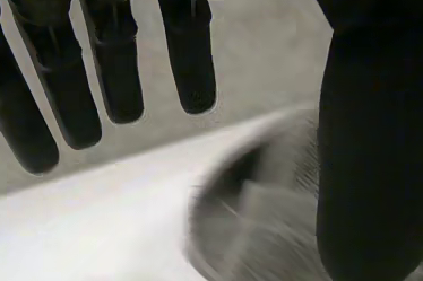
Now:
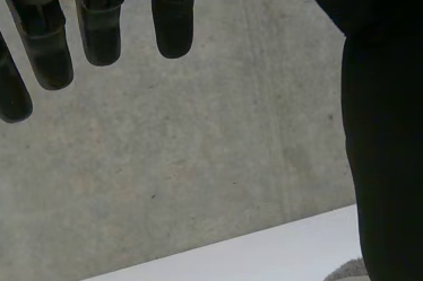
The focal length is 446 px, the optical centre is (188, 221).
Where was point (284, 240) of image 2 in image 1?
[59, 195]
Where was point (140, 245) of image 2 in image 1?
out of view
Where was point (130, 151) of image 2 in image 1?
out of view
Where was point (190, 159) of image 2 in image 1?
out of view
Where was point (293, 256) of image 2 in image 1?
[61, 212]
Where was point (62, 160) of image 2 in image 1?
out of view
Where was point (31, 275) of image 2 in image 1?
out of view
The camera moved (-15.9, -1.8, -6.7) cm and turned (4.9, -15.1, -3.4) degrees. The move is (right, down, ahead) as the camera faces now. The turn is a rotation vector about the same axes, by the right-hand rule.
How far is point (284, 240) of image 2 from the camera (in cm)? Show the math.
In image 1: (59, 195)
Lens distortion: small
Without the rotation = (59, 195) rotated by (-4.9, 15.1, 3.4) degrees = (181, 230)
Shift in x = 181 - 284 = -103 px
Pixels from centre = 181 - 188 = -7 px
Depth = (focal length · move right - pixels from centre · move ahead) / shift = (446 · (-15.9) - (-7) · (-6.7)) / (-103) = (-7091.4 - 46.9) / (-103) = -7138.3 / (-103) = 69.3 cm
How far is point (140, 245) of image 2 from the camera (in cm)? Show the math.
In image 1: out of view, so can't triangulate
Estimated depth ≈ 70.6 cm
